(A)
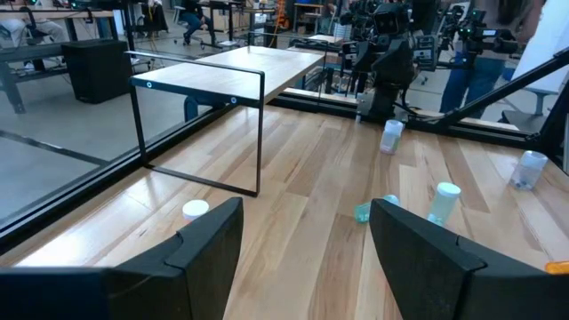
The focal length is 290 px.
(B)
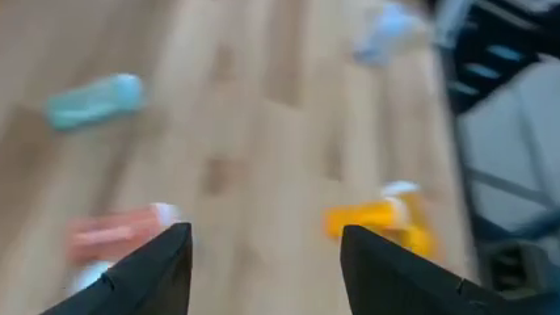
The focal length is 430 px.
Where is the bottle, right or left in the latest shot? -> left
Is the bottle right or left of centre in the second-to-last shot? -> right
